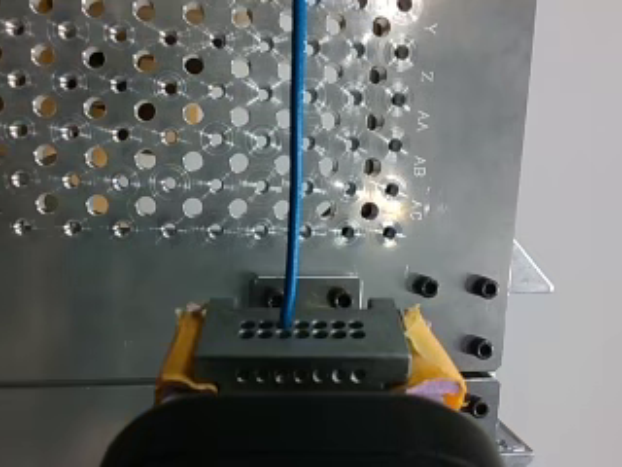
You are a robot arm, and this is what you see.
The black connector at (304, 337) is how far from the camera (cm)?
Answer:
11.0 centimeters
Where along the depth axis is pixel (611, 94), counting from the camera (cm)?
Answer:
31.0 centimeters
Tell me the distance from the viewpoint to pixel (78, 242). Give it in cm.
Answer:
24.8 centimeters
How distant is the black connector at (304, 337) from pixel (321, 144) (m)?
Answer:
0.162 meters
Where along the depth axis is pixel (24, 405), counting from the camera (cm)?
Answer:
25.3 centimeters
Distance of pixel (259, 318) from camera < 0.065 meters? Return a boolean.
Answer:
false
